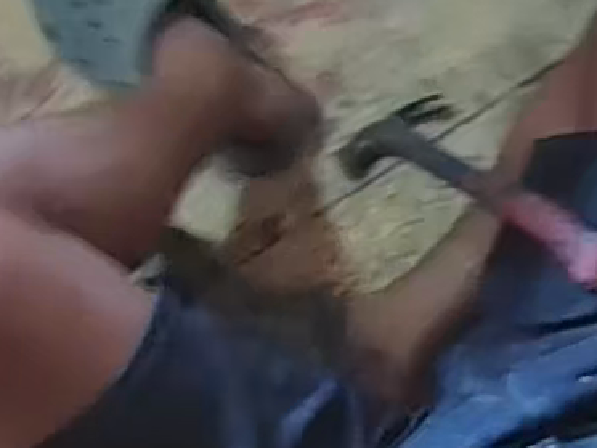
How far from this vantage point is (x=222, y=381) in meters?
0.49

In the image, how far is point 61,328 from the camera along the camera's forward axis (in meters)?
0.45

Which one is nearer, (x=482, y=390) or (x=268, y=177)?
(x=482, y=390)

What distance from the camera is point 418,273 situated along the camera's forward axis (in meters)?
0.79

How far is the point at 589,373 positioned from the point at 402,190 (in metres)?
0.33

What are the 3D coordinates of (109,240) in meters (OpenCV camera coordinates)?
(-0.115, 0.010, 0.583)

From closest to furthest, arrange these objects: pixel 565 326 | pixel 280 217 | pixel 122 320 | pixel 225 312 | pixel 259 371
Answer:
1. pixel 122 320
2. pixel 259 371
3. pixel 565 326
4. pixel 225 312
5. pixel 280 217

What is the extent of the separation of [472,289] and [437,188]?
12.2 cm

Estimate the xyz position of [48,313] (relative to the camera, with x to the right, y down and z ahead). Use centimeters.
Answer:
(-11.6, 4.2, 44.1)

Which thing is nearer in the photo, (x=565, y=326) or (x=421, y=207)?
(x=565, y=326)

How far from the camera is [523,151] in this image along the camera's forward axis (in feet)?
2.47

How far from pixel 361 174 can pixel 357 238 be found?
5.8 centimetres

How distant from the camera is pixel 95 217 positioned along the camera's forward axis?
566 millimetres

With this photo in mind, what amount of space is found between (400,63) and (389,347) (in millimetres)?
266

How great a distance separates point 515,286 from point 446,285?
0.212ft

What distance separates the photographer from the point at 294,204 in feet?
2.76

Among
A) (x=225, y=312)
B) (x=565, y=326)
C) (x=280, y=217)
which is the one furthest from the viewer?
(x=280, y=217)

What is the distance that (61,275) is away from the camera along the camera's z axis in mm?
452

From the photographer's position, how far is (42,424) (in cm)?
44.0

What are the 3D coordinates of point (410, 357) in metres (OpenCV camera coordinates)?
(0.085, 0.102, 0.737)

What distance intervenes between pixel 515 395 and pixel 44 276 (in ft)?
0.86

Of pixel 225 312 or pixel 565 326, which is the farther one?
pixel 225 312

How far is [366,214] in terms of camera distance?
840 millimetres
